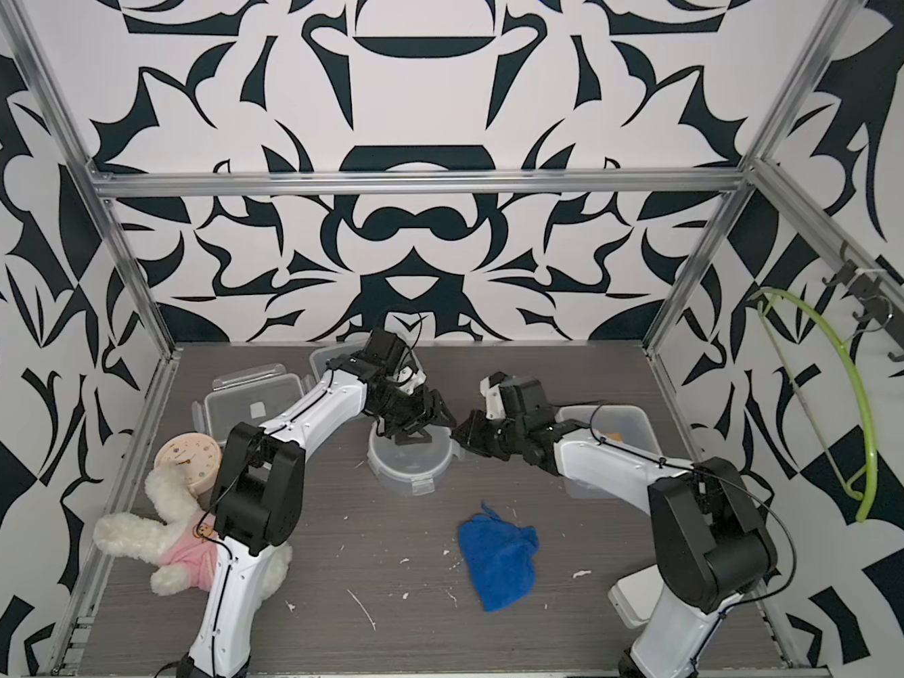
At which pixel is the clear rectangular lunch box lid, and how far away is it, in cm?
(229, 392), 113.0 cm
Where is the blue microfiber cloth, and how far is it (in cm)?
(501, 553), 85.9 cm
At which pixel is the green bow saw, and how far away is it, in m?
(868, 505), 0.680 m
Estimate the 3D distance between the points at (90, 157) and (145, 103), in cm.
15.6
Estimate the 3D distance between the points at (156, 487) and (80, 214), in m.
0.53
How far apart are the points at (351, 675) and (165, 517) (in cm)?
40.5
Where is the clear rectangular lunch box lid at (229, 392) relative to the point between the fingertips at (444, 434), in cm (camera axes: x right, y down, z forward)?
-45.4, -7.7, 18.9
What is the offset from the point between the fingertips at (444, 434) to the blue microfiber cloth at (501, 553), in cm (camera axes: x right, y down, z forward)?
8.6, 19.3, -8.2
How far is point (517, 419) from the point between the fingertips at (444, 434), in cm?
20.7
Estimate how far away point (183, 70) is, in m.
0.81
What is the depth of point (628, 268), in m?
1.11
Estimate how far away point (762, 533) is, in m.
0.51
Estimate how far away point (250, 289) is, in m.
1.15
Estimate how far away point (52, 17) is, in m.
0.76
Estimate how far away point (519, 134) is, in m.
0.90
